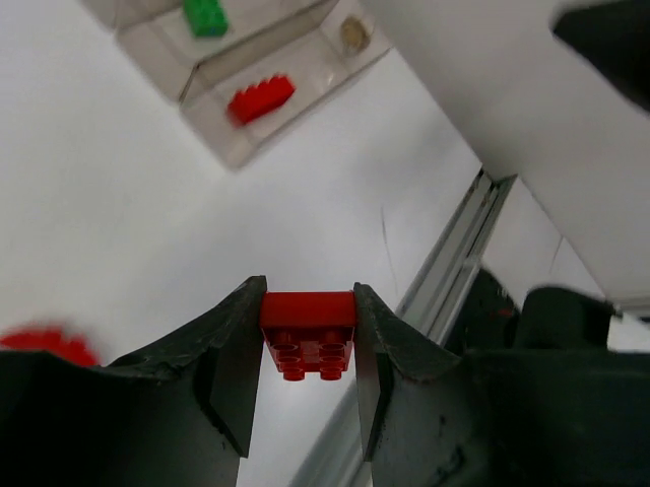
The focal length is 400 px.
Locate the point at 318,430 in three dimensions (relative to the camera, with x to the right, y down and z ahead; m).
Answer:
(-0.006, 0.164, 0.354)

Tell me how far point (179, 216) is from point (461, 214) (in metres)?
0.39

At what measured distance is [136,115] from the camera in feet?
1.09

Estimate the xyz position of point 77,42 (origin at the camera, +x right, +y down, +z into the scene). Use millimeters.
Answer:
(-202, -168, 322)

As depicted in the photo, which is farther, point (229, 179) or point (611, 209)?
point (611, 209)

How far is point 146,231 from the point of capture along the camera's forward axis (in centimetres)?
31.6

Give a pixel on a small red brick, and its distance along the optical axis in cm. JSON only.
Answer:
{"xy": [308, 323], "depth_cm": 12.9}

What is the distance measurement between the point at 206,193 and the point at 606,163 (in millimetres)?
524

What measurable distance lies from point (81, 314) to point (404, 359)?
276 millimetres

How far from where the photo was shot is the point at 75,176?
29.8 cm

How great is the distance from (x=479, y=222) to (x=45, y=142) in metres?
0.52

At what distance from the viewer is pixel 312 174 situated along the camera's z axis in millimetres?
418

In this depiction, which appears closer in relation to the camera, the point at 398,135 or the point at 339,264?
the point at 339,264

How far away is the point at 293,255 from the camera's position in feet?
1.25

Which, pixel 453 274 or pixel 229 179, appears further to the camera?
pixel 453 274

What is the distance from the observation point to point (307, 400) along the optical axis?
35.5 centimetres

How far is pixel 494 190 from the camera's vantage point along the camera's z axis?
62.7cm

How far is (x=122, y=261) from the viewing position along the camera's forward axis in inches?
11.86
